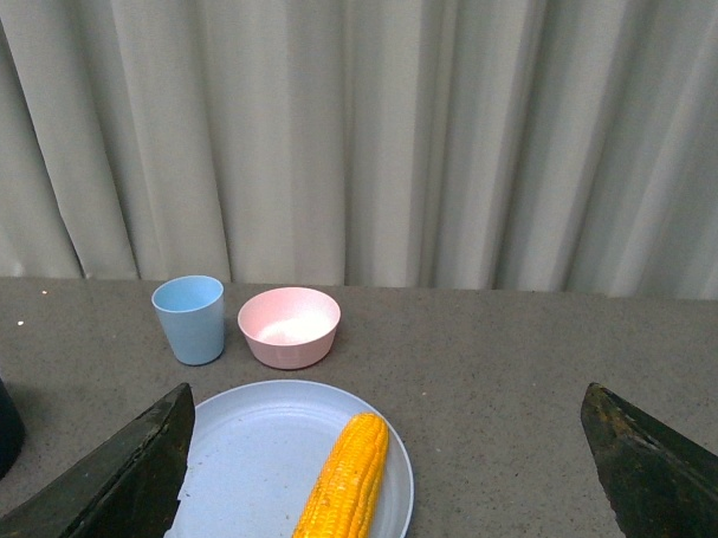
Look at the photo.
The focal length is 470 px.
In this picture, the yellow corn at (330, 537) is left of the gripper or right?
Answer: left
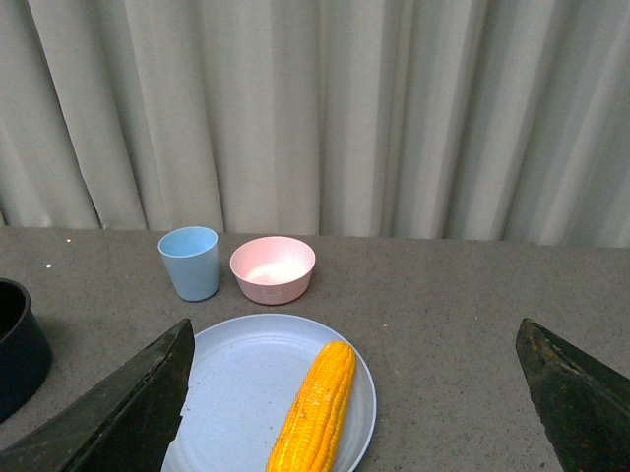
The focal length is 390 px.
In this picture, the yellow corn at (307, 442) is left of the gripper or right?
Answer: left
